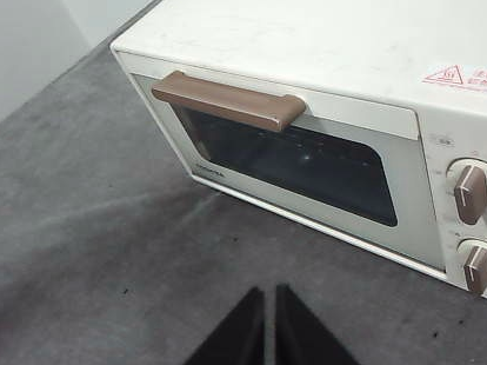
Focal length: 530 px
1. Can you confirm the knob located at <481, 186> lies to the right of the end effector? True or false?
true
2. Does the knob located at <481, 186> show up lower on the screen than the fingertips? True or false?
False.
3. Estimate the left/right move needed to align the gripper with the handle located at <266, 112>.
About 0.1 centimeters left.
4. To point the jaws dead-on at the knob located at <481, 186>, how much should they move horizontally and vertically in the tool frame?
Move the gripper 11.5 centimeters right and 3.7 centimeters down.
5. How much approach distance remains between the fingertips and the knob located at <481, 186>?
16.2 centimeters more.
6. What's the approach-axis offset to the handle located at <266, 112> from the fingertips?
23.3 centimeters.
